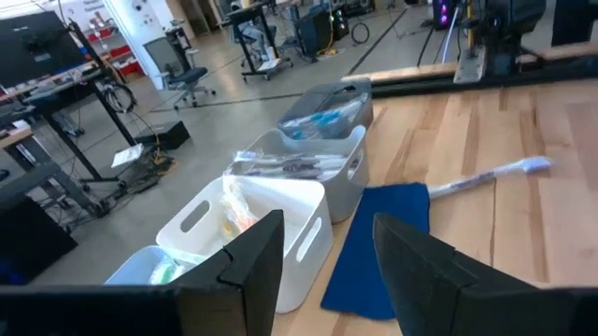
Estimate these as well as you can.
Input: Closer to the jaws, the white bin near (295, 196) or is it the toothbrush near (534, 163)?
Output: white bin
